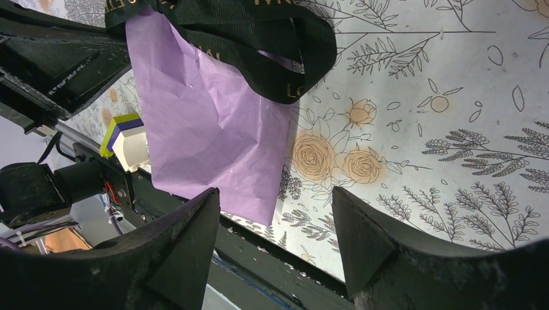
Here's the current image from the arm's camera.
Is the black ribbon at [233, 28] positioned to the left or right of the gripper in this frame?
left

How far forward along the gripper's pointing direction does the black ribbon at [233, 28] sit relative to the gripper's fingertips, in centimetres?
8.7

